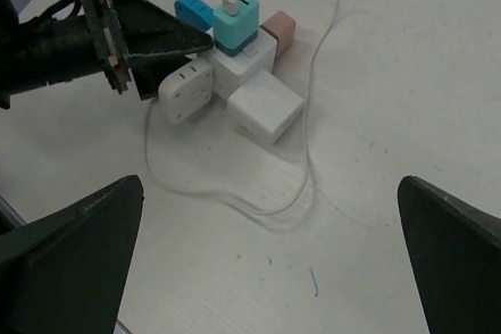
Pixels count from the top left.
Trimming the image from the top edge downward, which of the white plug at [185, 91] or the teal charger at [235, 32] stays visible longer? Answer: The white plug
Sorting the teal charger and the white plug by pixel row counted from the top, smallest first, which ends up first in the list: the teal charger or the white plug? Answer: The teal charger
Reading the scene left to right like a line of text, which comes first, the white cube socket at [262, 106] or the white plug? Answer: The white plug
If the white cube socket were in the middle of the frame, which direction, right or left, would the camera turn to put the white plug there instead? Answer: Left
